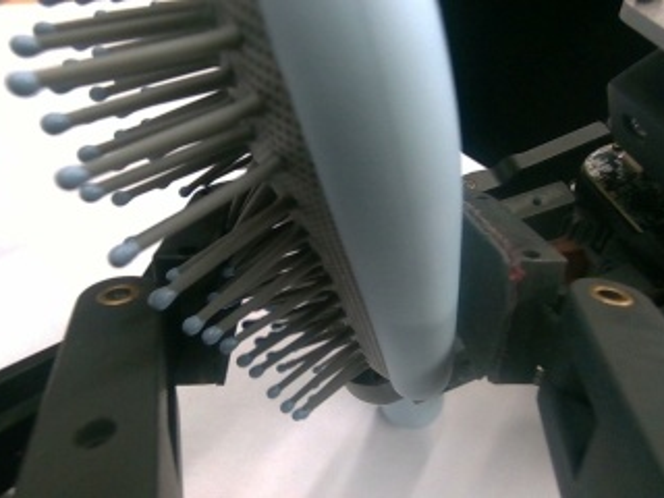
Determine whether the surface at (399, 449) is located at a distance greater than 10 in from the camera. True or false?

false

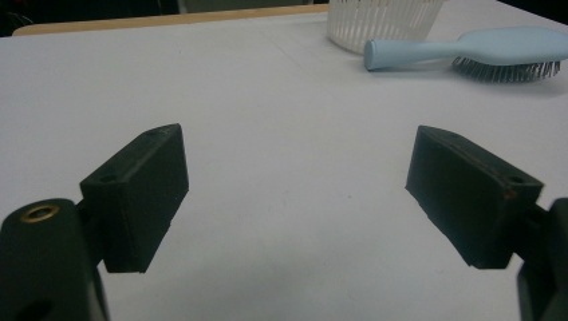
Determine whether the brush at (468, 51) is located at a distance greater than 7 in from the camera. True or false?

true

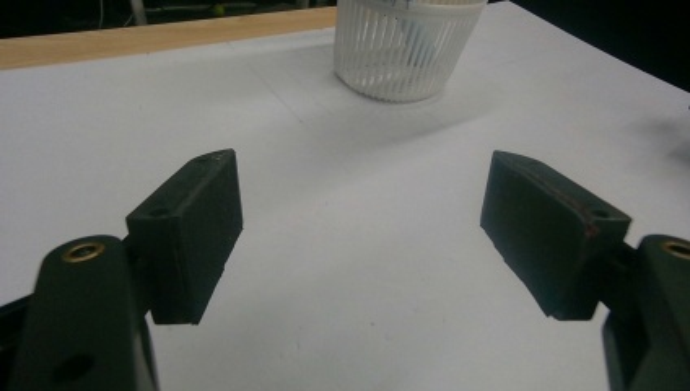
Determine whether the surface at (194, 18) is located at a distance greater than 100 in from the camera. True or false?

false

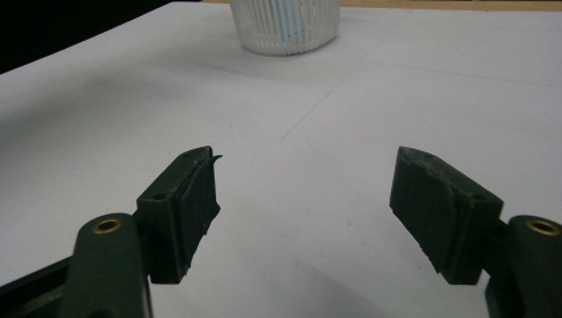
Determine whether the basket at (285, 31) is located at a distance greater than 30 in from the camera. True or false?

false

